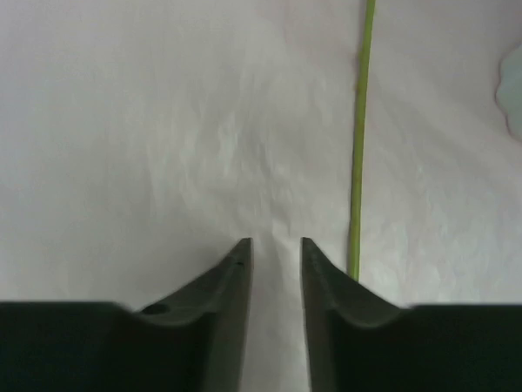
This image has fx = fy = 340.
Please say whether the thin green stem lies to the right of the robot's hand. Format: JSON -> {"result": true}
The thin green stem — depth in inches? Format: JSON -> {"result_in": 7.8}
